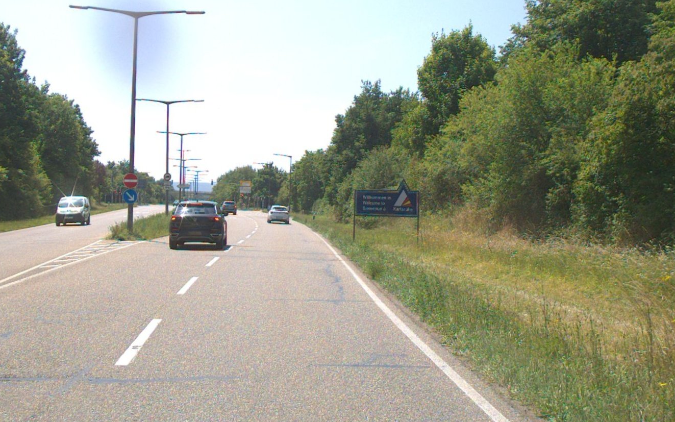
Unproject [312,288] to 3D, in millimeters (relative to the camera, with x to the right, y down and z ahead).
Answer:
(-461, 1343, 15025)

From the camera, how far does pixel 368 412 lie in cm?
613

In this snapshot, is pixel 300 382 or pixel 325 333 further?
pixel 325 333

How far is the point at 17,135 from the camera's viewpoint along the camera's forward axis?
60422 millimetres

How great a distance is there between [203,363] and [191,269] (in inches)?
433

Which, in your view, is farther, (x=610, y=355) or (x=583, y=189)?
(x=583, y=189)

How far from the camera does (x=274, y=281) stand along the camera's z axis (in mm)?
16229

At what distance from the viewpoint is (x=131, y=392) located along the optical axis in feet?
21.3

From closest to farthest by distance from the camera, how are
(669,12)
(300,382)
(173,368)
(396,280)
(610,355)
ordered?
(300,382)
(173,368)
(610,355)
(396,280)
(669,12)

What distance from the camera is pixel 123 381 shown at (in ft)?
22.6

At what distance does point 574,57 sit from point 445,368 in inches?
1402

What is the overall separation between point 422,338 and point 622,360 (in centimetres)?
224

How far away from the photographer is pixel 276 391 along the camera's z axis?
6.71 m

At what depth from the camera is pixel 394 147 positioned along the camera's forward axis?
7569 centimetres

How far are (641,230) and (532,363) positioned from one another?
21.2 m

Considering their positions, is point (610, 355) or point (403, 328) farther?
point (403, 328)

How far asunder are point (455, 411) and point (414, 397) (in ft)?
1.70

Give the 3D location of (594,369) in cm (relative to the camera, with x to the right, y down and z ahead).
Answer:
(237, 140, 782)

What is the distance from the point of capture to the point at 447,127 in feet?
164

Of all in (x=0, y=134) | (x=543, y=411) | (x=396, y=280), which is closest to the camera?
(x=543, y=411)

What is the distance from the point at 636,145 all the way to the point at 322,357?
69.2 ft

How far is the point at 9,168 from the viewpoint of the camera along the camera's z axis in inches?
2340

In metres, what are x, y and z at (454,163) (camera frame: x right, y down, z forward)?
(6.31, -2.46, 45.06)
